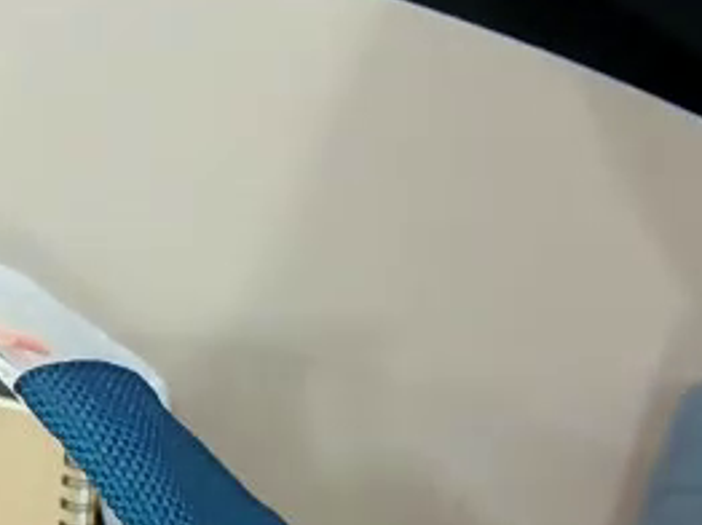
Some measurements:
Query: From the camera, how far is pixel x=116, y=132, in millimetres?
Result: I'd estimate 399 millimetres.
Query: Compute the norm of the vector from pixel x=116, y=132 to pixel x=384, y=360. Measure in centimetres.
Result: I'd say 14.7 centimetres.
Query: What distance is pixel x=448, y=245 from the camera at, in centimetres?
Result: That's 37.2 centimetres.
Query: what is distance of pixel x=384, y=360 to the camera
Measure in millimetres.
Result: Roughly 364 millimetres from the viewpoint.
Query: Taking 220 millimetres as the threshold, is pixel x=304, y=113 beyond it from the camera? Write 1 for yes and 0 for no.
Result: 1
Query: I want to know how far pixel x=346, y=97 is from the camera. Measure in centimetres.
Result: Pixel x=346, y=97 sits about 39.1 centimetres away.
